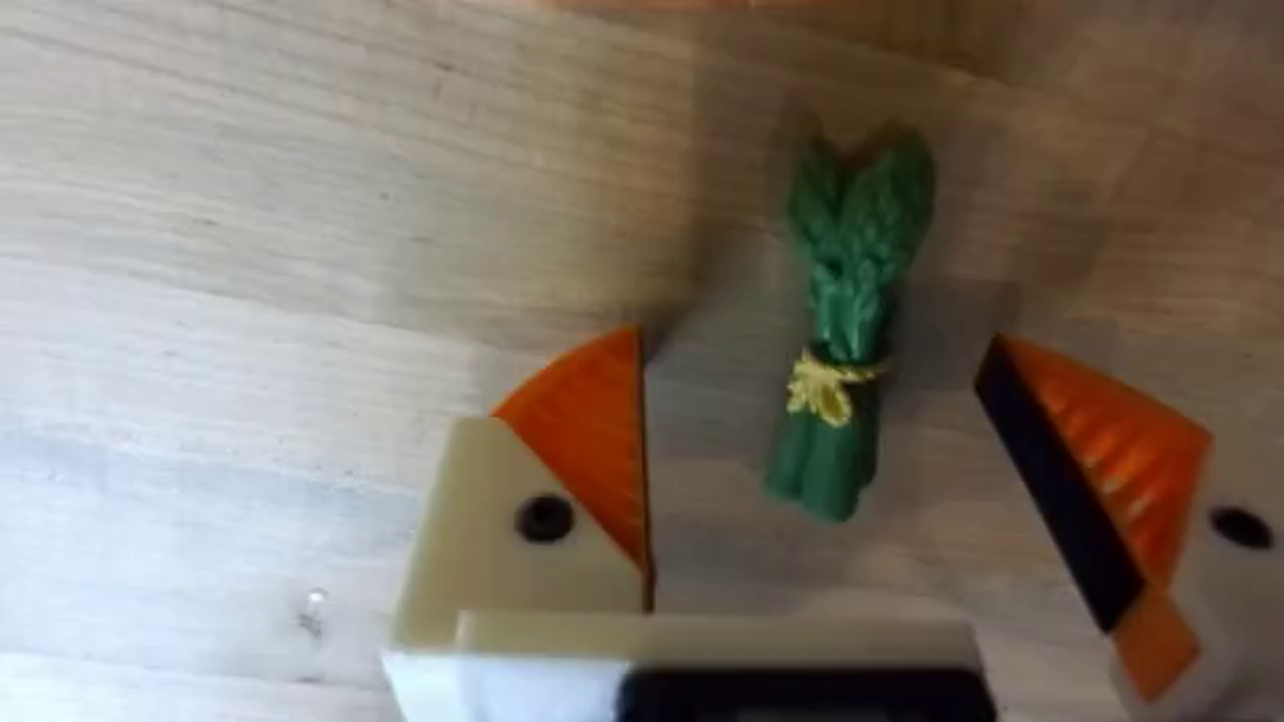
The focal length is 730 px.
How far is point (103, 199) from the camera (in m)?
0.179
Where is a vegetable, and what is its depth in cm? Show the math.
Position in the image: (843, 319)
Edges: (834, 520), (865, 152)
Apparent size = sqrt((865 - 834)^2 + (520 - 152)^2) = 369 px
True size ≈ 9.7 cm
Depth = focal length * true size / apparent size = 730 * 9.7 / 369 = 19.2 cm
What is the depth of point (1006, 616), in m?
0.247
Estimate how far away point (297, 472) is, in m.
0.211
